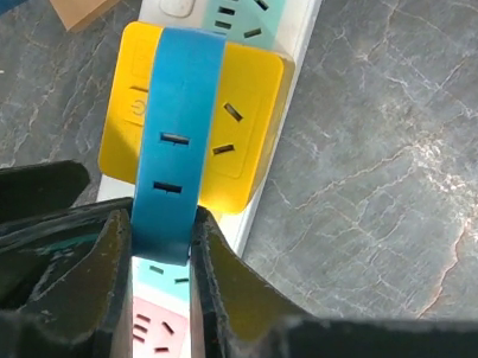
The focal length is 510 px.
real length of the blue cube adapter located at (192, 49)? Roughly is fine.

Looks like 59 mm.

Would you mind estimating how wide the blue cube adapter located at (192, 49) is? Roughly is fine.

Roughly 16 mm.

